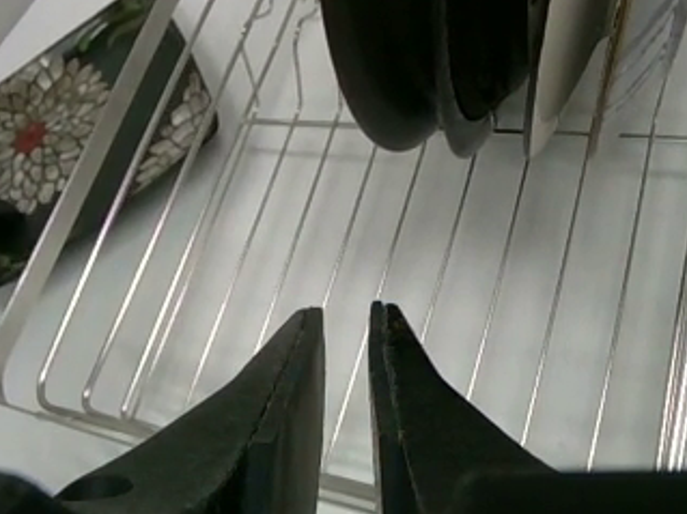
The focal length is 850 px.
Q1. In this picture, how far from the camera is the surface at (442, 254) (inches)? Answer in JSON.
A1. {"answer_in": 17.4}

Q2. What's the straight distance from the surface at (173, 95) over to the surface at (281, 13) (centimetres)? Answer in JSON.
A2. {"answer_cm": 9.6}

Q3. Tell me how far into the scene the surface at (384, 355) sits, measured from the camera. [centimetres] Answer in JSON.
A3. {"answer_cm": 11.7}

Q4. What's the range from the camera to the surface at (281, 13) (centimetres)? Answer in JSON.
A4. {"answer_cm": 58.7}

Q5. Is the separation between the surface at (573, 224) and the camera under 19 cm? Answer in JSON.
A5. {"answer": false}

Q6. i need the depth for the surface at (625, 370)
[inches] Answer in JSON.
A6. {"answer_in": 14.8}

